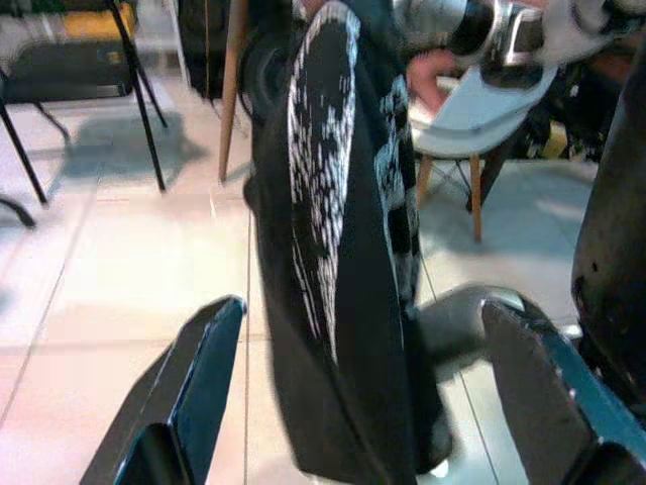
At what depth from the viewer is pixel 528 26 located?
0.366 meters

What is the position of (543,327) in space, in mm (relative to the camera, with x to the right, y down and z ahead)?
(47, 19, 87)

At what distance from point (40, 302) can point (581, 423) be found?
143.0 cm

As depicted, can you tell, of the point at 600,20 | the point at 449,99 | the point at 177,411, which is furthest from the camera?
the point at 449,99

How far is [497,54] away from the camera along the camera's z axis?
39.0 centimetres

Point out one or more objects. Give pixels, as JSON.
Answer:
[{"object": "black printed shirt", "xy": [333, 232]}]

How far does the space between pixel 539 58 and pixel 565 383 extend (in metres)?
0.391

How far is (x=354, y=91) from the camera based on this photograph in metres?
0.210

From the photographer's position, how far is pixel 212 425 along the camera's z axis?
0.278 feet

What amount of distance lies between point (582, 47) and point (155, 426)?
41.6 cm

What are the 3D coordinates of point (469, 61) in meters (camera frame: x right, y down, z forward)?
(0.146, -0.182, 0.410)

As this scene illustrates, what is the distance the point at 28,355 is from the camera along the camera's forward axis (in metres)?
1.070

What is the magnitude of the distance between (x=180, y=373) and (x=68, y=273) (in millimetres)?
1426

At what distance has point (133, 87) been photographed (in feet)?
4.222

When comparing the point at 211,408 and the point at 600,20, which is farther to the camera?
the point at 600,20

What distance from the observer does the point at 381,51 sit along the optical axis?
24.2 cm

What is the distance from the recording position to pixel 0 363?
1.053 m

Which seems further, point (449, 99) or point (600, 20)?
point (449, 99)
